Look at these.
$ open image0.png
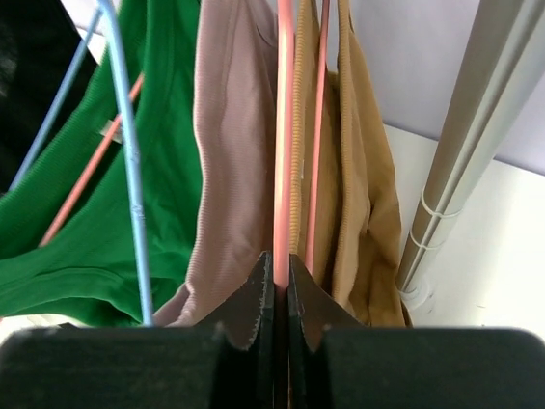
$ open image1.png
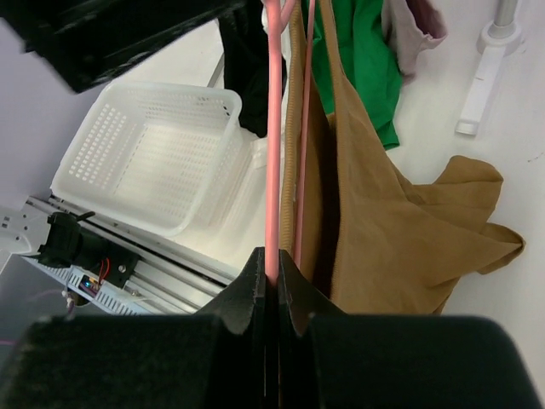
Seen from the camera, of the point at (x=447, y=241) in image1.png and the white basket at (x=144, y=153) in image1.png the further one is the white basket at (x=144, y=153) in image1.png.
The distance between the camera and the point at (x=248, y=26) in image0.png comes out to 22.8cm.
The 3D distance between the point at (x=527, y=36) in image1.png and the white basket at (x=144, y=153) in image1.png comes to 73.0cm.
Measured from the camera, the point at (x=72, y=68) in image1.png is 14.1cm away.
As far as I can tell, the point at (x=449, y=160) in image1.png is 49.3cm from the camera.
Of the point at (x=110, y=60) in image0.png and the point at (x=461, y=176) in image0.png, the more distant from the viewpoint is the point at (x=110, y=60) in image0.png.
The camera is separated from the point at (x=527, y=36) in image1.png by 52.4cm.
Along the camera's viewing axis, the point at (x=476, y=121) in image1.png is 48.5cm out.
